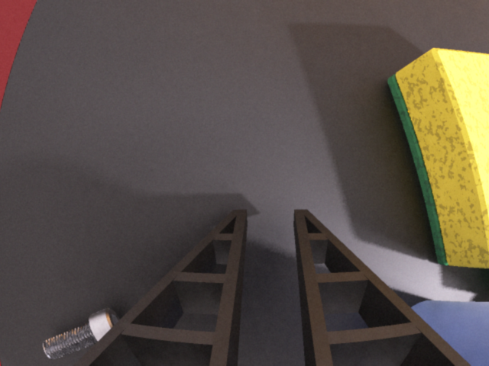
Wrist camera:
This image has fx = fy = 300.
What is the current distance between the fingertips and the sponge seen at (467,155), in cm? 8.7
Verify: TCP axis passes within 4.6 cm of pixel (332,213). Yes
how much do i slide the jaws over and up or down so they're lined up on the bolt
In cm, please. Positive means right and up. -6.5, -2.1
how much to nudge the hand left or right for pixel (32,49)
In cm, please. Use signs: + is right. -10.4
